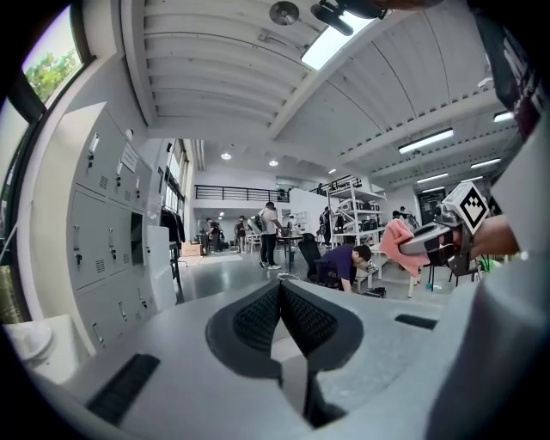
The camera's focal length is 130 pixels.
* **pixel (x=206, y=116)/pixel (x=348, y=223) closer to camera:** Pixel (x=206, y=116).
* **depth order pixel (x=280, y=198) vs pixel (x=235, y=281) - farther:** Pixel (x=280, y=198).
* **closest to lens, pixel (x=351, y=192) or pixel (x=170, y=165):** Pixel (x=351, y=192).
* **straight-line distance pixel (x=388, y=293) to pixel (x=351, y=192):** 183 cm.
